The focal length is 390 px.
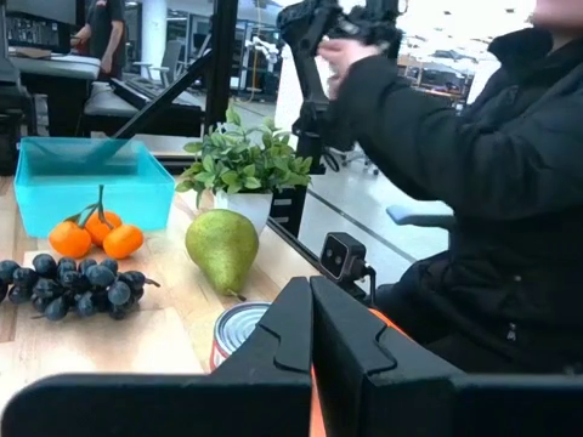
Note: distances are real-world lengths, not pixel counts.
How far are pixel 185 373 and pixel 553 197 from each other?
41.8 cm

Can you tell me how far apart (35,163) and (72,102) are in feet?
1.243

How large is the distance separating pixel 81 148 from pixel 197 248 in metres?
0.400

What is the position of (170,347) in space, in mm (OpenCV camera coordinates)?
(-102, 109, 324)

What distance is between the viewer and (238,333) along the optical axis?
1.026 feet

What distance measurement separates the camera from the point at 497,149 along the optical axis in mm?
442

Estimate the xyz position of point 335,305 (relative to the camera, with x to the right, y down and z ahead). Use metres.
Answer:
(0.009, 0.019, 0.085)

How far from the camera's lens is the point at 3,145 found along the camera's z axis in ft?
2.023

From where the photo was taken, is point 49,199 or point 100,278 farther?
point 49,199

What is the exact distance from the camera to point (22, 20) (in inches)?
39.83

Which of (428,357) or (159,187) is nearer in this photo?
(428,357)

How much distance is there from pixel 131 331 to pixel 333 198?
105.04 inches

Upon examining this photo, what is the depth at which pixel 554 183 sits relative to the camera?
1.425 ft

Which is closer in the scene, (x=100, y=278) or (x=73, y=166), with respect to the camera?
(x=100, y=278)

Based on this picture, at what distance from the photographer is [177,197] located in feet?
2.132

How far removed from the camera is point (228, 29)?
28.31 inches

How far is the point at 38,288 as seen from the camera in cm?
31.7

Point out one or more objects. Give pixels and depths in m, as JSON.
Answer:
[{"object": "dark jacket", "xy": [515, 158], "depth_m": 0.439}]
